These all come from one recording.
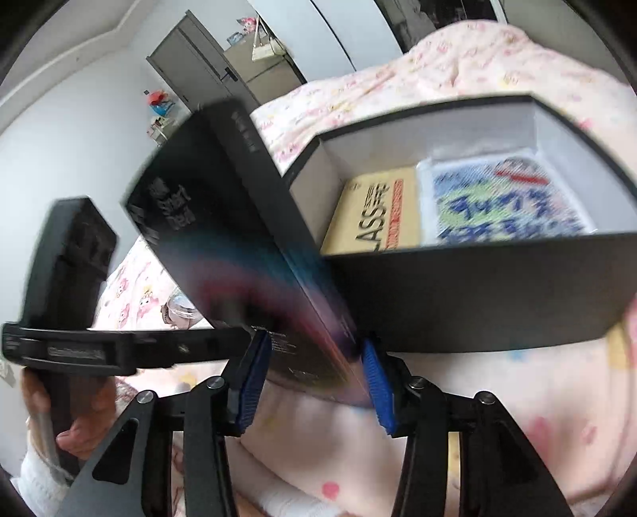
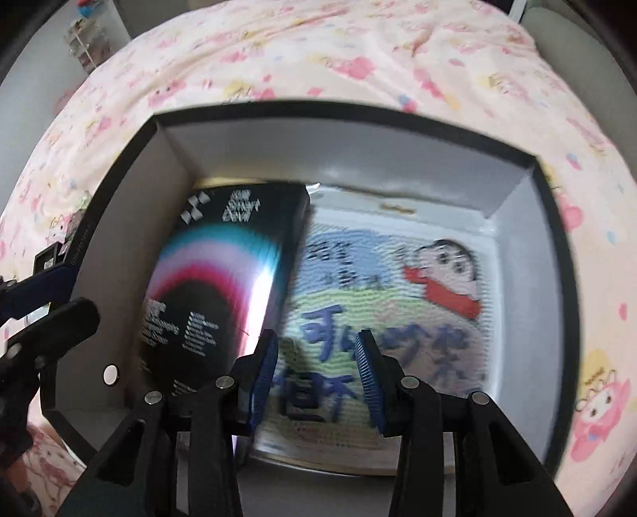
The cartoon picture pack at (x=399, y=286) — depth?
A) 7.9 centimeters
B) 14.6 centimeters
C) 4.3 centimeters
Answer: B
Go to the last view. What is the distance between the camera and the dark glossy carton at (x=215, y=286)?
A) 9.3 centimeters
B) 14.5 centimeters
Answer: B
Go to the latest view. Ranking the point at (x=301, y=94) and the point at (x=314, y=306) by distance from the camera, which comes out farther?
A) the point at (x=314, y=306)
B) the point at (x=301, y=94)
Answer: B
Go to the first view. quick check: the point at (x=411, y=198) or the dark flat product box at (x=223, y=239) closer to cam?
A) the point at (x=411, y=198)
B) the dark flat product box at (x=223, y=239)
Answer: B
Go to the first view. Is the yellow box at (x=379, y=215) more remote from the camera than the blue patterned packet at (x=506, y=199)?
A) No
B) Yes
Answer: B
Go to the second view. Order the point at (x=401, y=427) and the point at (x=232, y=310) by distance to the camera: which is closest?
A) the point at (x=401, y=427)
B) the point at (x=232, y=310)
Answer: A
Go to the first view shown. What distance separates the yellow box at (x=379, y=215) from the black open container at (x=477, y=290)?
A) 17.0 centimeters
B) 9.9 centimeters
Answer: A
